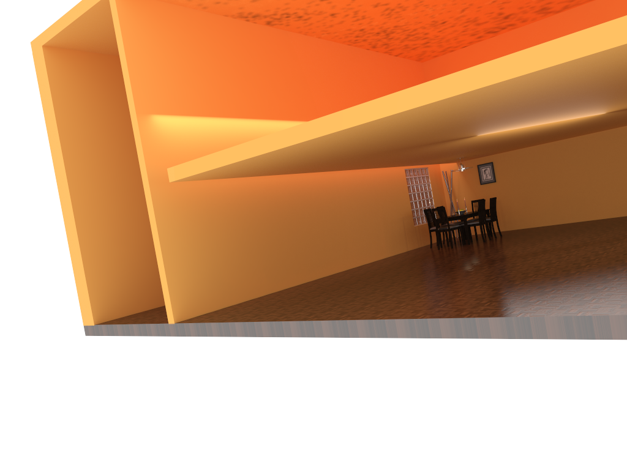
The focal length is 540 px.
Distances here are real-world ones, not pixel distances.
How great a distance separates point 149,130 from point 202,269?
191 cm

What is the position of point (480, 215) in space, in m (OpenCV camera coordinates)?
(3.18, -0.37, 10.36)

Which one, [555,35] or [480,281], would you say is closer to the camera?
[480,281]

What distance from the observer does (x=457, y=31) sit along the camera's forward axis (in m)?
10.9

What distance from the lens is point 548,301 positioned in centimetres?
437

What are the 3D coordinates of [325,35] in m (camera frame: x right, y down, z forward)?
(0.21, -3.57, 9.73)

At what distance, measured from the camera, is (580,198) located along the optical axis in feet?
36.2

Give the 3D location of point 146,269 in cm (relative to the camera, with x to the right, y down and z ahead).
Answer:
(-273, 56, 887)

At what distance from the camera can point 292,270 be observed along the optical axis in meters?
8.57

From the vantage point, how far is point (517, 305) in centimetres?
441

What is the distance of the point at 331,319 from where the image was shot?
524 cm

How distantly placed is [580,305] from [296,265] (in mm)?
5125

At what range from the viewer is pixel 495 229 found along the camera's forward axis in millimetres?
12221

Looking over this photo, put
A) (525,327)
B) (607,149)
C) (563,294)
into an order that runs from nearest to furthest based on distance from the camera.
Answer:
(525,327) < (563,294) < (607,149)

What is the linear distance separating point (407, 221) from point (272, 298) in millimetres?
4829

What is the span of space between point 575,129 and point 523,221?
309 centimetres

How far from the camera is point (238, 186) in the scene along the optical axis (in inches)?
311

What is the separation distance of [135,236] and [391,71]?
6442 millimetres

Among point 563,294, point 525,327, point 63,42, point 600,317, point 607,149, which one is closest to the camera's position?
point 600,317

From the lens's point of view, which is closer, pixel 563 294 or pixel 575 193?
pixel 563 294

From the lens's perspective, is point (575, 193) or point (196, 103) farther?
point (575, 193)

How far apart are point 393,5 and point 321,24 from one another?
1.23m

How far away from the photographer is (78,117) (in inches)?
326
